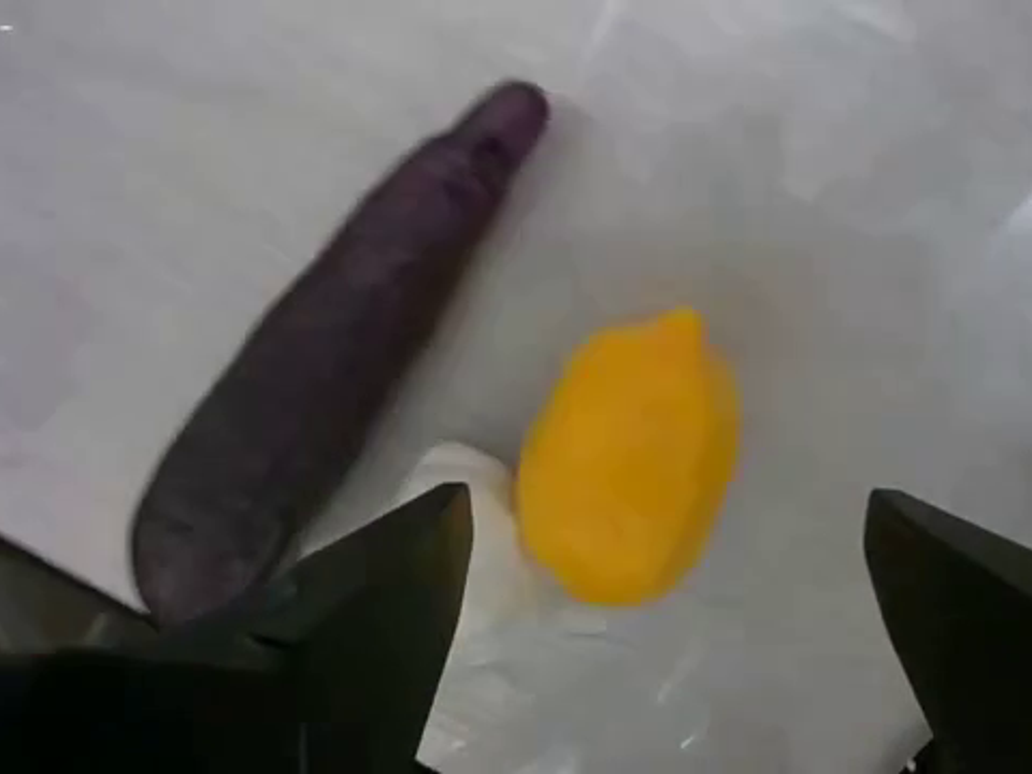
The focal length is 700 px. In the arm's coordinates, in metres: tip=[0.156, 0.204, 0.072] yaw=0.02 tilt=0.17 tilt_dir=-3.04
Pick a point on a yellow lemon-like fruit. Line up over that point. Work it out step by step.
Yellow lemon-like fruit: at (628, 454)
Where the gripper would land: (690, 405)
Gap right in the picture ≈ -0.012 m
Gap up in the picture ≈ -0.011 m
Picture right, in the arm's axes = (cos(yaw), sin(yaw)) = (cos(0.02), sin(0.02)) = (1.000, 0.020)
Picture up, in the arm's axes = (-sin(yaw), cos(yaw)) = (-0.020, 1.000)
Move = gap right × picture right + gap up × picture up = -0.012 × (1.000, 0.020) + (-0.011) × (-0.020, 1.000) = (-0.012, -0.011) m
New position = tip + move = (0.156, 0.204) + (-0.012, -0.011) = (0.144, 0.193) m
Distance to move = √((-0.012)² + (-0.011)²) = 0.016 m
Lined up before the move (within 0.02 m)? 0.016 < 0.02, so yes
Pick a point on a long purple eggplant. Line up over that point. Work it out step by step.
Long purple eggplant: at (265, 450)
Where the gripper would land: (690, 405)
Gap right in the picture ≈ -0.100 m
Gap up in the picture ≈ -0.017 m
Picture right, in the arm's axes = (cos(yaw), sin(yaw)) = (cos(0.02), sin(0.02)) = (1.000, 0.020)
Picture up, in the arm's axes = (-sin(yaw), cos(yaw)) = (-0.020, 1.000)
Move = gap right × picture right + gap up × picture up = -0.100 × (1.000, 0.020) + (-0.017) × (-0.020, 1.000) = (-0.100, -0.019) m
New position = tip + move = (0.156, 0.204) + (-0.100, -0.019) = (0.056, 0.185) m
Distance to move = √((-0.100)² + (-0.019)²) = 0.102 m
Lined up before the move (within 0.02 m)? 0.102 ≥ 0.02, so no
